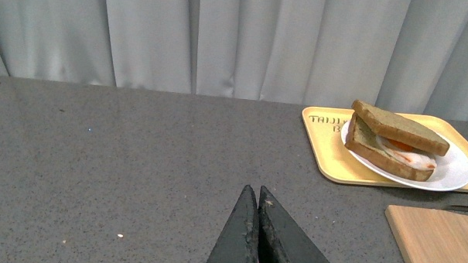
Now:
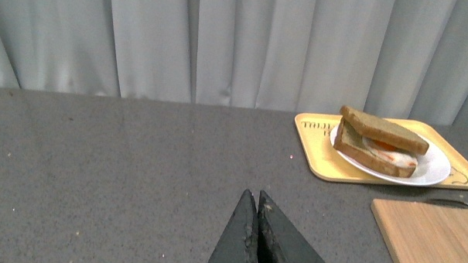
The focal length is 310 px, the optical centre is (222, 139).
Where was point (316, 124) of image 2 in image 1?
[325, 119]
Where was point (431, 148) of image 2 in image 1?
[451, 149]
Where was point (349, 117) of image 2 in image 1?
[362, 113]
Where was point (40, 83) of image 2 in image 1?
[30, 70]
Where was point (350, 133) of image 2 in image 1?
[362, 130]
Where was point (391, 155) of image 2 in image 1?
[408, 155]
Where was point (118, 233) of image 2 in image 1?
[109, 241]
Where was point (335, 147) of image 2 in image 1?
[346, 146]
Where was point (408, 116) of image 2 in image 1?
[423, 110]
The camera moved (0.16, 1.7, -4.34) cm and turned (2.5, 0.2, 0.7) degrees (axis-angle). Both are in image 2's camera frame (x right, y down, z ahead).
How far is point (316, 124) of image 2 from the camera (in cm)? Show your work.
Same point in image 1: (325, 119)
Lens distortion: small
Corrected for the turn = (325, 119) rotated by (-2.5, -0.2, -0.7) degrees = (323, 131)
Parallax in x = 323 − 316 = 7 px, too small to triangulate
Depth ≈ 69.2 cm
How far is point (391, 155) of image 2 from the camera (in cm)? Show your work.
Same point in image 1: (408, 155)
Lens distortion: small
Corrected for the turn = (408, 155) rotated by (-2.5, -0.2, -0.7) degrees = (407, 166)
Parallax in x = 407 − 391 = 16 px
Pixels from centre = 407 − 222 = 185 px
Depth = (focal length × move right − pixels from centre × move ahead) ÷ parallax = (310 × 0.16 − 185 × (-4.34)) ÷ 16 = (49.6 − (-802.9)) ÷ 16 = 852.5 ÷ 16 = 53.3 cm
